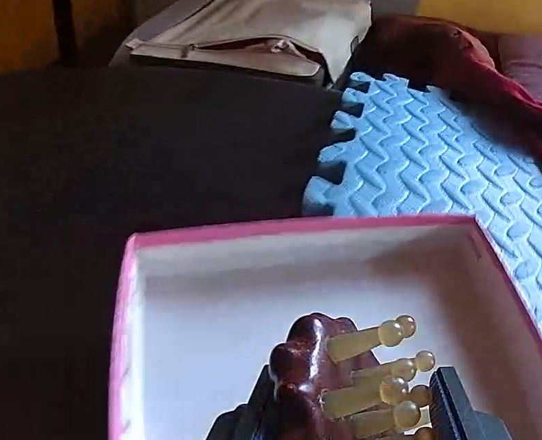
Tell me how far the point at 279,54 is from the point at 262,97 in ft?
0.425

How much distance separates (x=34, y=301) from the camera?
8.99 inches

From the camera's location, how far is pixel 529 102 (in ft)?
1.101

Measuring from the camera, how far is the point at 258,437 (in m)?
0.082

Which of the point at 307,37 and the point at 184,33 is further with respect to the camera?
the point at 184,33

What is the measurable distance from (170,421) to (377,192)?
0.191 metres

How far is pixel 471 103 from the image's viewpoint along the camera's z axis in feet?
1.246

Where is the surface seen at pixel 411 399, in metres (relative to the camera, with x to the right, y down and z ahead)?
(0.032, 0.043, 0.090)

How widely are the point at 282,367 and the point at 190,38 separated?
558 mm

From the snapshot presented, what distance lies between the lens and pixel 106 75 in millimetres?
441

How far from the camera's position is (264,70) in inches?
18.51

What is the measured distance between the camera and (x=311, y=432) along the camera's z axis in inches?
3.25

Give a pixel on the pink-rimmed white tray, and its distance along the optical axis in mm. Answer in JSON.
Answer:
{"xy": [292, 280], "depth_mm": 218}

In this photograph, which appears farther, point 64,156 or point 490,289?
point 64,156

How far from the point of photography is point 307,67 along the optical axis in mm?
473

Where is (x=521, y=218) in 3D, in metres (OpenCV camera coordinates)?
(0.178, -0.005, 0.264)

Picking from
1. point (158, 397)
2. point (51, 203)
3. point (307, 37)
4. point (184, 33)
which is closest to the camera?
point (158, 397)

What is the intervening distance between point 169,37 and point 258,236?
1.538 ft
